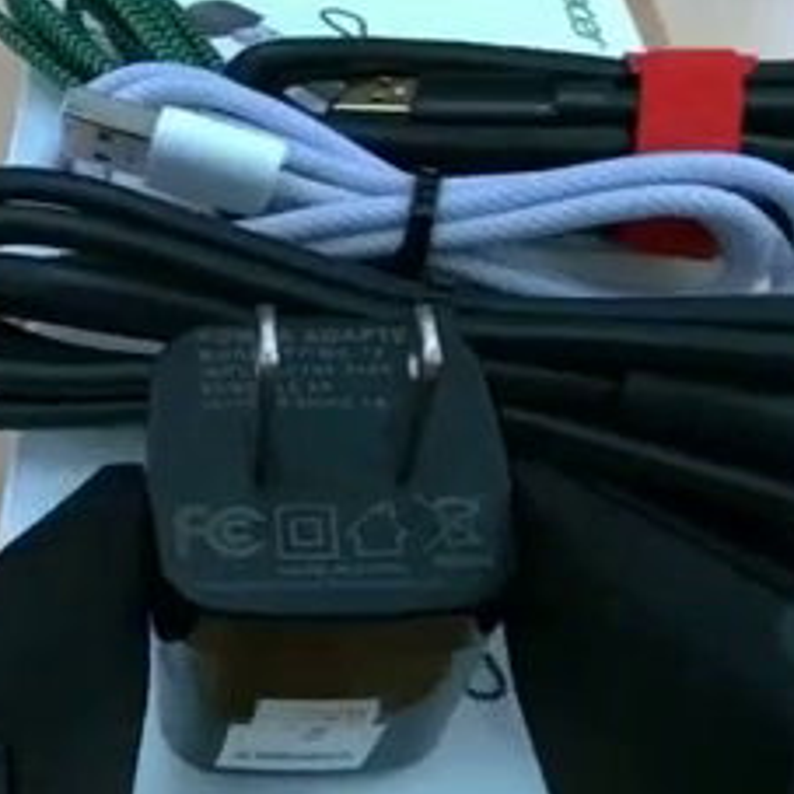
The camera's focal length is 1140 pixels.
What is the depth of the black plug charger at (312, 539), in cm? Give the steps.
Real size ≈ 2.9 cm
Opposite edges: (158, 547), (508, 531)
Size in the image = √((508 − 158)² + (547 − 531)²) = 350 px
Distance = focal length × real size / size in the image = 1140 × 2.9 / 350 = 9.4 cm
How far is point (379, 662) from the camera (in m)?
0.098
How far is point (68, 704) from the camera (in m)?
0.068
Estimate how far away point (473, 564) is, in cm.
9.4
